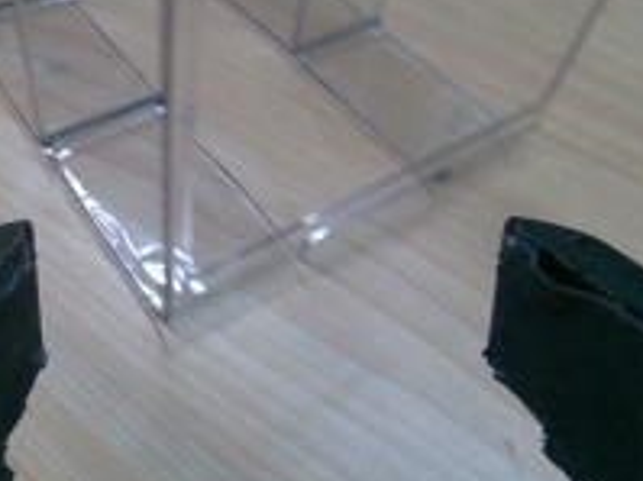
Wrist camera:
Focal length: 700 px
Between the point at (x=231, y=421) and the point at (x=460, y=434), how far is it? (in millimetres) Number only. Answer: 58
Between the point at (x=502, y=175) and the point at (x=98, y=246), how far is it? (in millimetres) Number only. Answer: 134
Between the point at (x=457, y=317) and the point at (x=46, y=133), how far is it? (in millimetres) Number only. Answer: 142
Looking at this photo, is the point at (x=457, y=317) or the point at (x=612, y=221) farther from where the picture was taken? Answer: point at (x=612, y=221)
